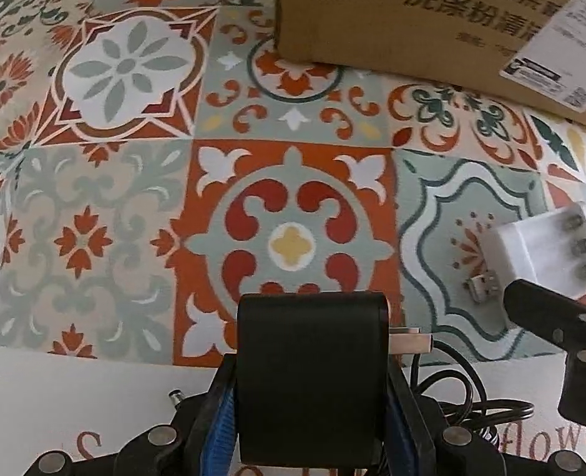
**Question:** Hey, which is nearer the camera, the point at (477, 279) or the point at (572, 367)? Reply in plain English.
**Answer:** That would be the point at (572, 367).

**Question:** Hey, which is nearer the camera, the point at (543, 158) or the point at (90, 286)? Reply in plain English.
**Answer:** That would be the point at (90, 286).

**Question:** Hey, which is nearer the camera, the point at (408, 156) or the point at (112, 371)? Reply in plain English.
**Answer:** That would be the point at (112, 371).

